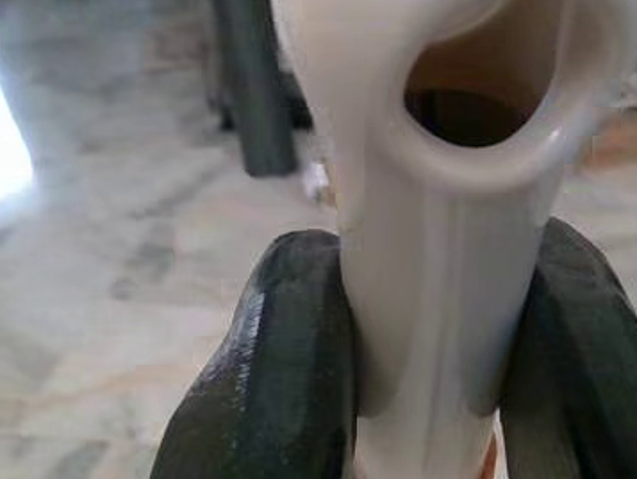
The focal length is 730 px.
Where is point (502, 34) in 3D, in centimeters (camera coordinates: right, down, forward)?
(1.6, -1.8, 6.2)

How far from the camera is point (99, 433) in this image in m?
1.155

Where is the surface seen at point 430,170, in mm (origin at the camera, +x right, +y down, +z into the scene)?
(10, -6, 61)

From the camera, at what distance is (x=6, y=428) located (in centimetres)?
119.2

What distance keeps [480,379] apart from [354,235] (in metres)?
0.025

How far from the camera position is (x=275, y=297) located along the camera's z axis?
0.263 feet

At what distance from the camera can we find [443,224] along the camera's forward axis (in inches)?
2.56

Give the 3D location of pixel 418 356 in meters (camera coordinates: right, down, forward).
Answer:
(0.011, 0.013, 0.079)

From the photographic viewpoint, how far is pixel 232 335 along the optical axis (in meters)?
0.079

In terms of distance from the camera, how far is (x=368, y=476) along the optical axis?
103 millimetres

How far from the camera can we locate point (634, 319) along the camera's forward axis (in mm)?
74

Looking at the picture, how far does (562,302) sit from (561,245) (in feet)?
0.038

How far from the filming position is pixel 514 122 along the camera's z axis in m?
0.067

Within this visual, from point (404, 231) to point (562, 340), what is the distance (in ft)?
0.065

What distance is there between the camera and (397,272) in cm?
7.1

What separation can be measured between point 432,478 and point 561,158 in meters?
0.054
